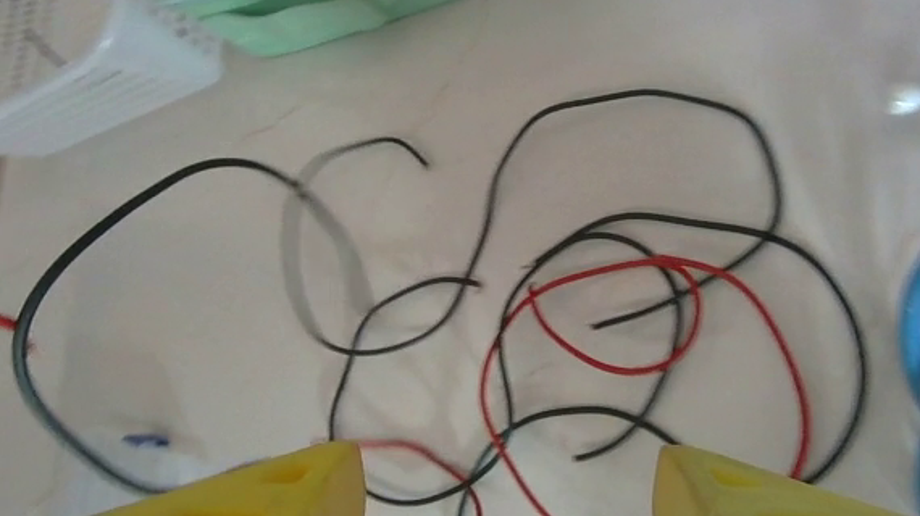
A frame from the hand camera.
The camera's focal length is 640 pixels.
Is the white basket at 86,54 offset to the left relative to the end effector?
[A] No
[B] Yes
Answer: B
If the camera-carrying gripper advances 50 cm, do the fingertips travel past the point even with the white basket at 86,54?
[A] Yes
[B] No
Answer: A
